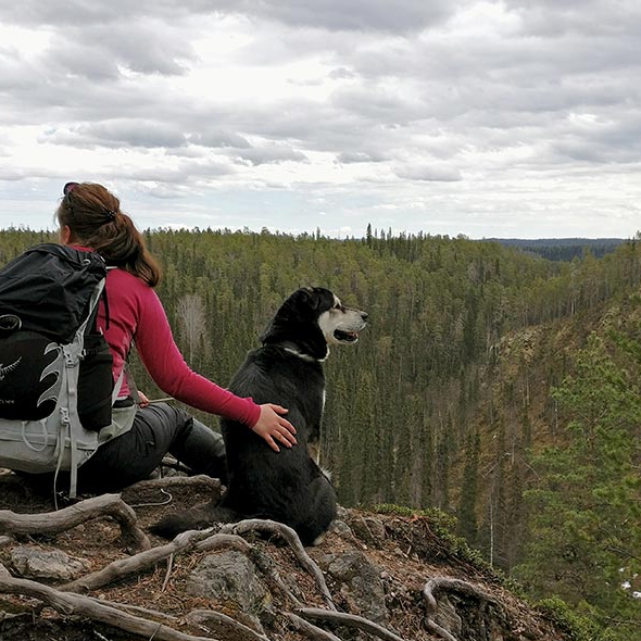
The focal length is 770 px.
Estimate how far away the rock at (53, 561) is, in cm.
356.6
